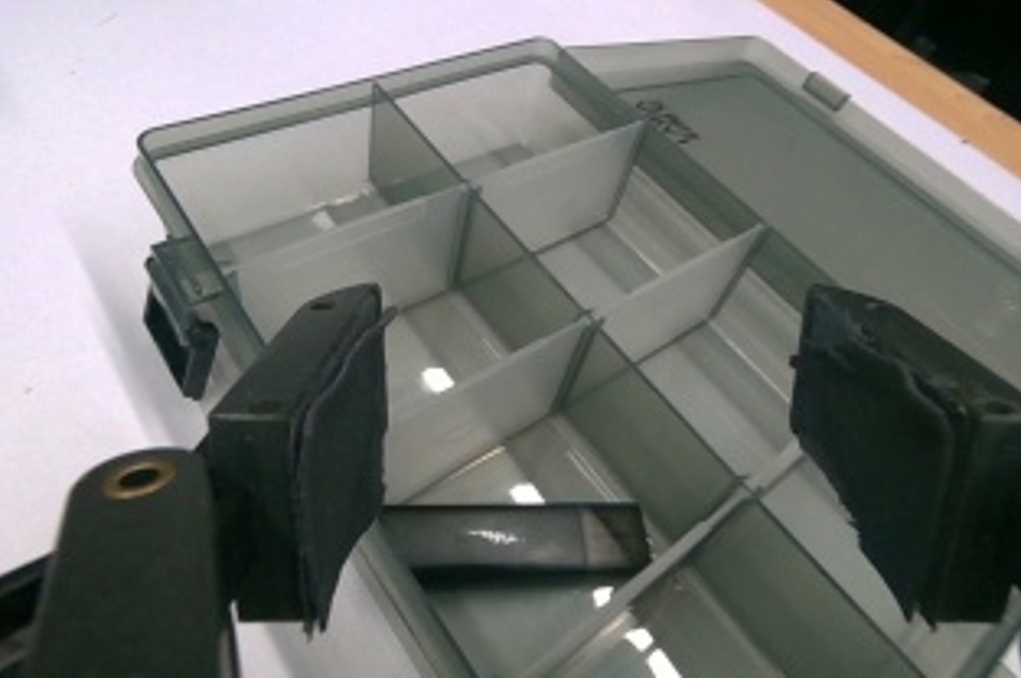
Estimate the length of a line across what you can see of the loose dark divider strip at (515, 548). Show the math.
Real size ≈ 1.6 cm
Edge pixels: (514, 507), (516, 582)
Size in pixels = √((516 − 514)² + (582 − 507)²) = 75 px
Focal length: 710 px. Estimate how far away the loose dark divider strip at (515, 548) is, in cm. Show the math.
Distance from the camera = focal length × real size / size in pixels = 710 × 1.6 / 75 = 15.1 cm
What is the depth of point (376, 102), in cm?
19.8
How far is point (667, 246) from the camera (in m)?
0.236
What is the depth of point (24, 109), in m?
0.224
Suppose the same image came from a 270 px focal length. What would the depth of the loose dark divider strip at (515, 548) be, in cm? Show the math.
Distance from the camera = focal length × real size / size in pixels = 270 × 1.6 / 75 = 5.8 cm
